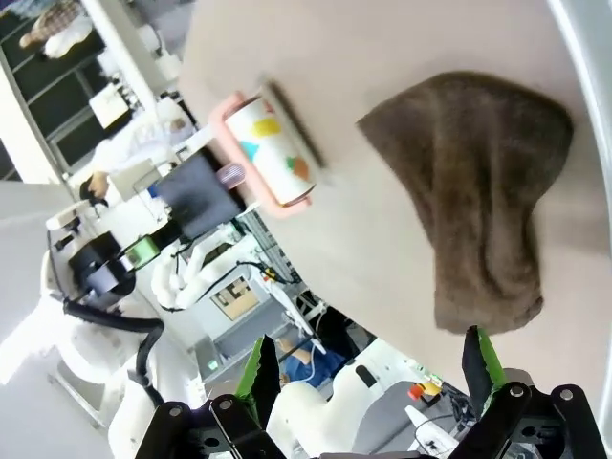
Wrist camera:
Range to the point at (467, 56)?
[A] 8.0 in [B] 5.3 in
[B] 5.3 in
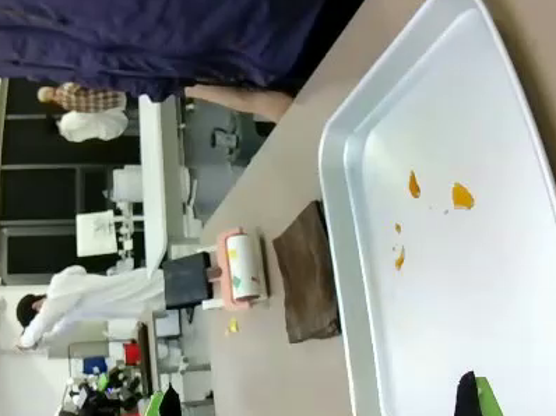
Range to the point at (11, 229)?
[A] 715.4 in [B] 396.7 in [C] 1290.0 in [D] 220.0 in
[D] 220.0 in
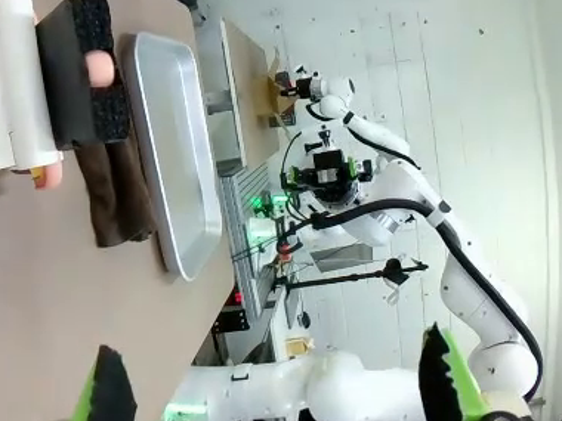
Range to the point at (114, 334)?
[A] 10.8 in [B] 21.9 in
[B] 21.9 in
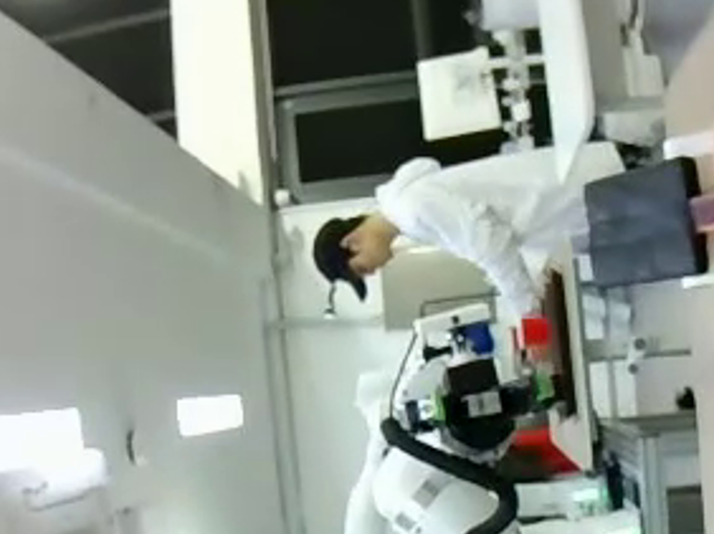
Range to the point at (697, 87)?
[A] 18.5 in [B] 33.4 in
[B] 33.4 in
